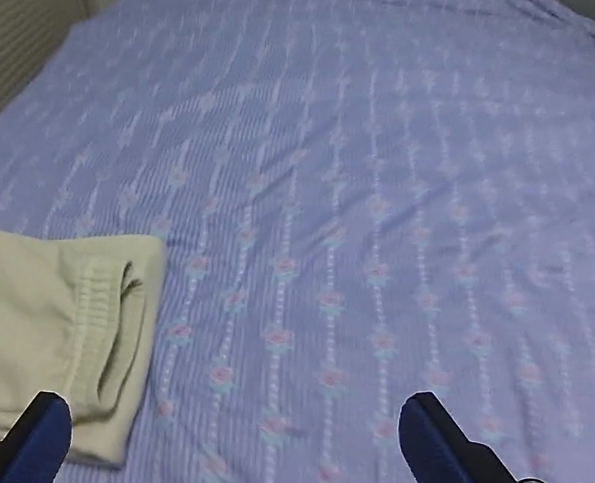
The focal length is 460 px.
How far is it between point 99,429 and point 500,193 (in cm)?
55.3

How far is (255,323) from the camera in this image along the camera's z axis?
17.47 inches

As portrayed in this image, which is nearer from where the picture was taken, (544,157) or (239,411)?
(239,411)

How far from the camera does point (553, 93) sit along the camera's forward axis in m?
0.80

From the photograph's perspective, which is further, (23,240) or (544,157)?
(544,157)

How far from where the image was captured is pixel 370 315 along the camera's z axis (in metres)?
0.45

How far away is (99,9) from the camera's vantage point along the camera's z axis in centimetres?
189.8

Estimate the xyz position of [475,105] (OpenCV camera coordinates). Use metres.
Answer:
(0.309, -0.233, 0.716)

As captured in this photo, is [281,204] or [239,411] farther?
[281,204]

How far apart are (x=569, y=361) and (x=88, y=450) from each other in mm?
482

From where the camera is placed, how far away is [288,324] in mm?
443

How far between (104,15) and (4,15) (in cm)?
62.2

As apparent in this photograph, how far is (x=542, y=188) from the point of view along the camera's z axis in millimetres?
591

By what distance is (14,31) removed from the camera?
4.500ft

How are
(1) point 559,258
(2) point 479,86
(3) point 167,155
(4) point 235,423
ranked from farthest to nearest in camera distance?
(2) point 479,86 > (3) point 167,155 > (1) point 559,258 > (4) point 235,423

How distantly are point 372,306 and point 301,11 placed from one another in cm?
82.6

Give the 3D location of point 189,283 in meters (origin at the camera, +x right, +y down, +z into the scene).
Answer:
(-0.114, 0.045, 0.471)

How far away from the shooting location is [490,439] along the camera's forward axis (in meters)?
0.36

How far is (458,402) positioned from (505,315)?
118 millimetres

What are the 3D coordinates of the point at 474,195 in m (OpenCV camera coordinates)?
(0.235, -0.063, 0.568)

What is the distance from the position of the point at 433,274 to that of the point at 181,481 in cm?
33.1

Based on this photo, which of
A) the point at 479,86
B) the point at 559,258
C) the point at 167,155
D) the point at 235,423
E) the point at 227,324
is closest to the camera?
the point at 235,423

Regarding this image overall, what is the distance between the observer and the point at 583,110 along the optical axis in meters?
0.77
